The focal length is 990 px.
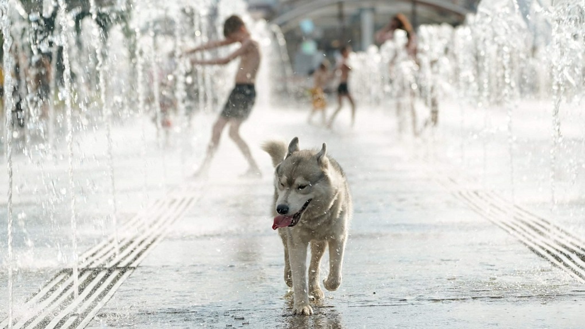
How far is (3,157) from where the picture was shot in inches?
720

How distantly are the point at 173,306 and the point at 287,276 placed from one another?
2.60 ft

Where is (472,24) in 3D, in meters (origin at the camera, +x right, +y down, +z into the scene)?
(4.52, -3.51, 24.84)

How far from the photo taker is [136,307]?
604 cm

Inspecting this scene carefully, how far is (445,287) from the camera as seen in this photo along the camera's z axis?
6402mm

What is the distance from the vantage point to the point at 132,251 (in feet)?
26.5

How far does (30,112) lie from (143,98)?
371 centimetres

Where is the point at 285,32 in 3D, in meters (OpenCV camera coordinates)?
(-0.55, -10.21, 76.62)

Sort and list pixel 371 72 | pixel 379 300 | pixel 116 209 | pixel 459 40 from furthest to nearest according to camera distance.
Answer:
pixel 371 72
pixel 459 40
pixel 116 209
pixel 379 300

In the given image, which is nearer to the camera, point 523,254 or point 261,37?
point 523,254

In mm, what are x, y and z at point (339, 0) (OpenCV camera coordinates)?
(3409, -11839, 71500)

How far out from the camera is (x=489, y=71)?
3819cm

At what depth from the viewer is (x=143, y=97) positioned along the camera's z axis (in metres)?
26.8

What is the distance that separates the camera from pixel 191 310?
5930 mm

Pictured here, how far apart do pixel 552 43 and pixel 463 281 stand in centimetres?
572

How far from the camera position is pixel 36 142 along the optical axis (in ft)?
69.1

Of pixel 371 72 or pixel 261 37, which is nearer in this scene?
pixel 261 37

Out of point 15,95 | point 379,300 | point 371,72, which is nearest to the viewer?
point 379,300

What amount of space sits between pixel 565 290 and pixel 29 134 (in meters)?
18.2

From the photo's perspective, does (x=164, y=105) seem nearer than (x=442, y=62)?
Yes

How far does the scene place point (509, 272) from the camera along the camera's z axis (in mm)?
6832

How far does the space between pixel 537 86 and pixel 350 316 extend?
35.9 metres

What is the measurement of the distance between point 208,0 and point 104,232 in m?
15.1
